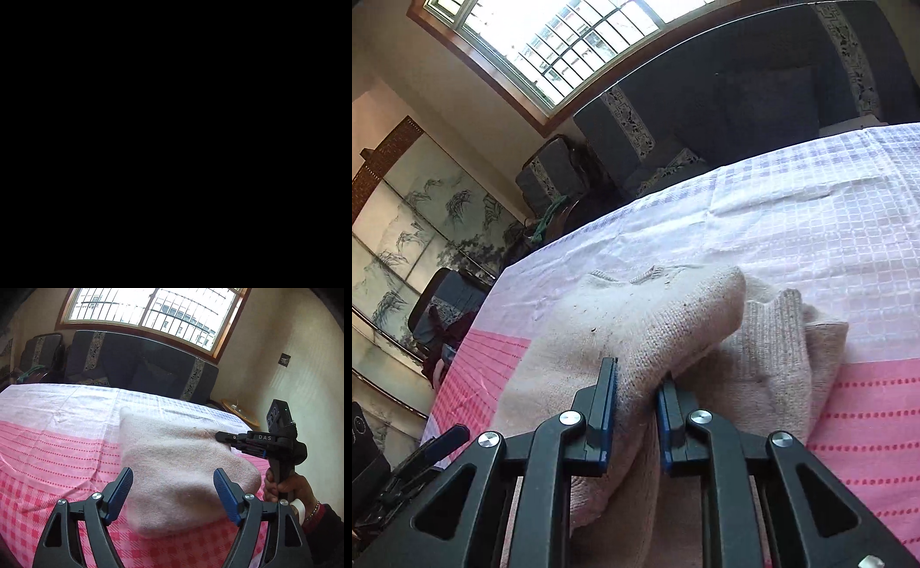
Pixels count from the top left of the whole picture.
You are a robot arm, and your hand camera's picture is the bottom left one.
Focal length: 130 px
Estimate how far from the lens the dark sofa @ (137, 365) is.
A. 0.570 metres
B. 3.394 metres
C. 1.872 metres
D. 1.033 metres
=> D
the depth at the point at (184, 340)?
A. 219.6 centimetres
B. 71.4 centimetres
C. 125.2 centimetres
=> C
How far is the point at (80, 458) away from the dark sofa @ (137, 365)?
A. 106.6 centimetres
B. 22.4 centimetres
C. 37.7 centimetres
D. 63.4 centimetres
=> A
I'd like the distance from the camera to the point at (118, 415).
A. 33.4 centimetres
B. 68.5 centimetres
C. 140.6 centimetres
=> A
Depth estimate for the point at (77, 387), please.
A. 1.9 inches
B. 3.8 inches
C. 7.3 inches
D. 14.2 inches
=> D
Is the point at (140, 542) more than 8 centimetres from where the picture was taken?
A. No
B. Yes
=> B
